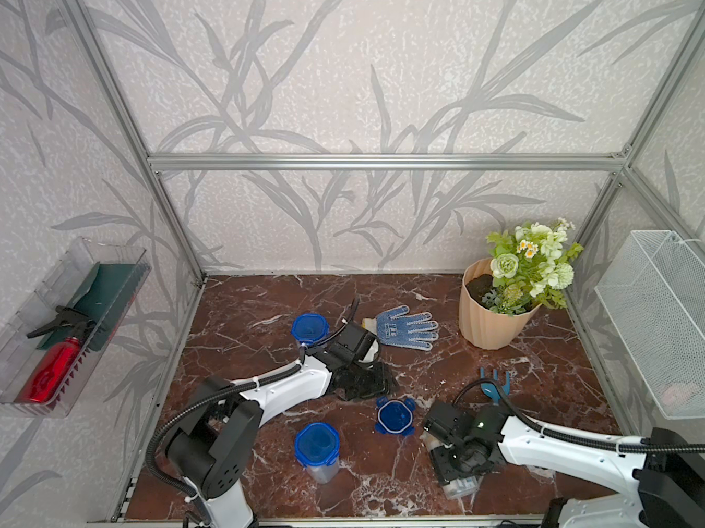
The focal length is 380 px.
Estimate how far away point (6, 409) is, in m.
0.551
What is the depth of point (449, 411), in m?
0.673
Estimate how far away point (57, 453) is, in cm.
71.5
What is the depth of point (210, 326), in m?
1.101
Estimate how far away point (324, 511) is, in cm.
79.6
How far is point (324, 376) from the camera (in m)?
0.630
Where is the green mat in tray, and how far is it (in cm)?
(108, 288), 77.5 cm
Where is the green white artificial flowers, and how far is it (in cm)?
(531, 265), 87.3 cm
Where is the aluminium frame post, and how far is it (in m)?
(135, 133), 0.887 m
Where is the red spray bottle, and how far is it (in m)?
(49, 371), 0.597 m
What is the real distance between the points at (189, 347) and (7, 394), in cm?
46.1
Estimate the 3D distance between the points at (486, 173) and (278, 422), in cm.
82.8
